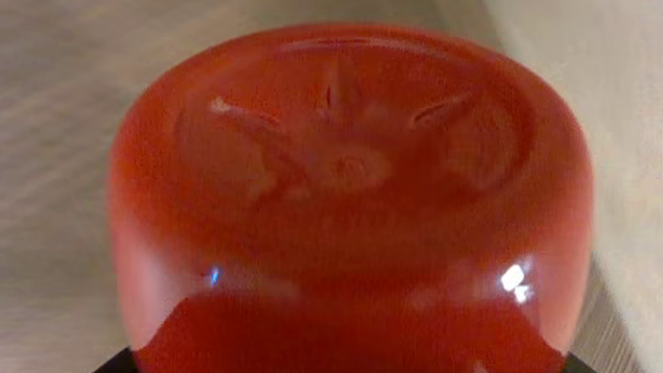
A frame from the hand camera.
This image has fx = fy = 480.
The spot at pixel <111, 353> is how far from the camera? 13.7 centimetres
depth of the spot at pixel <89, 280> 13.4 centimetres
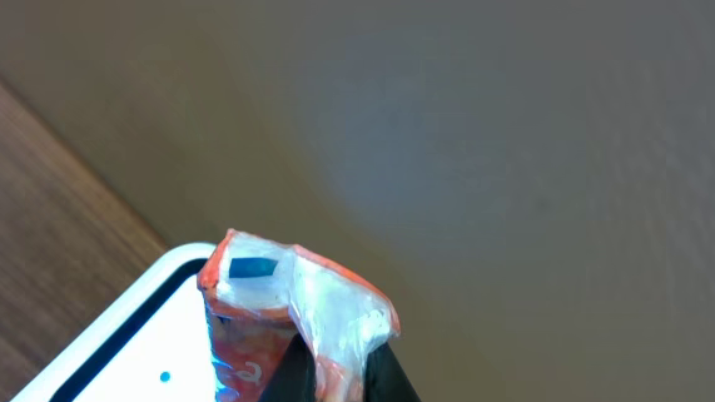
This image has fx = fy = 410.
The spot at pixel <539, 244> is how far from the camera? 19.6 centimetres
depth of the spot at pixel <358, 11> 16.3 centimetres
